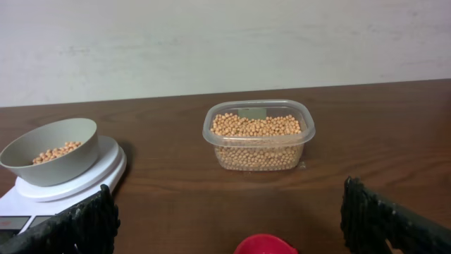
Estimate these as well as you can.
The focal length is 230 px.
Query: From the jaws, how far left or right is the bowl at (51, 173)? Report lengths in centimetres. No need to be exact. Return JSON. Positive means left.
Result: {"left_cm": 22}
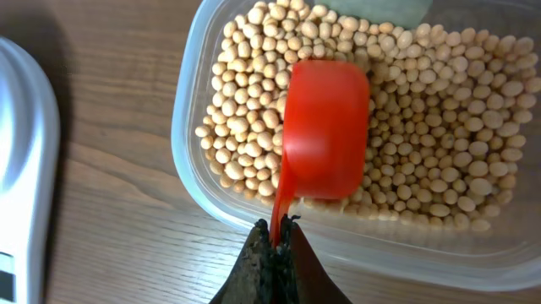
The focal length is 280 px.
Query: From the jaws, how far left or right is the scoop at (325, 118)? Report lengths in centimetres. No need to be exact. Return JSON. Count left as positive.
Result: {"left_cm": -2}
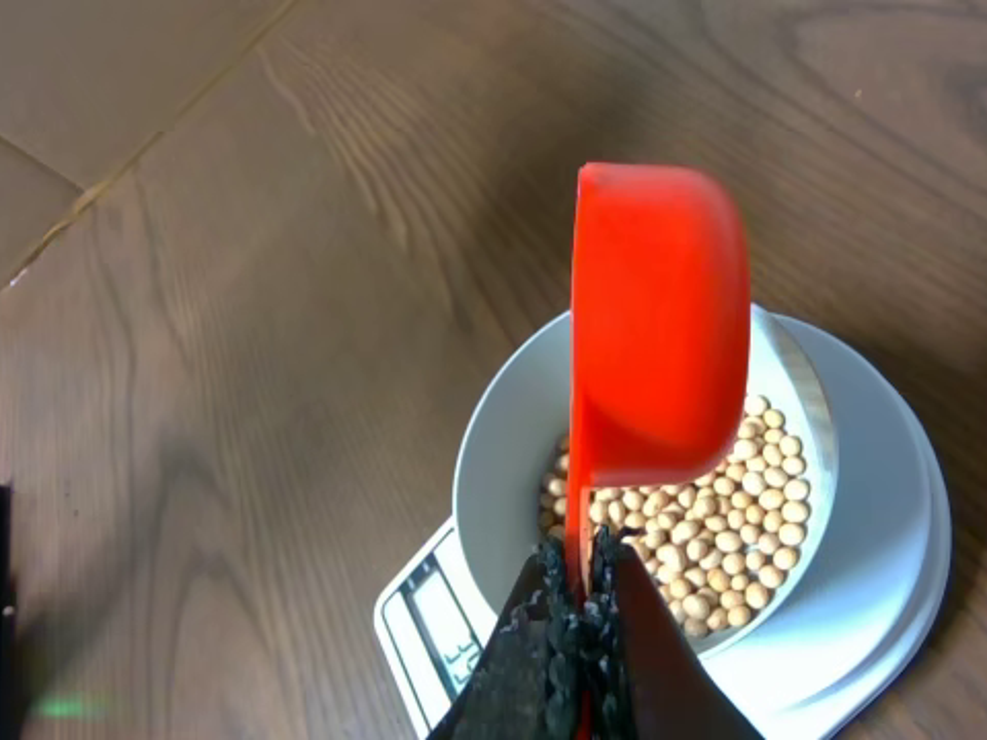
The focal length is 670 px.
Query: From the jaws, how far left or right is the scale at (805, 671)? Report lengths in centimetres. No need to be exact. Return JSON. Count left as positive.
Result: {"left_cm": -7}
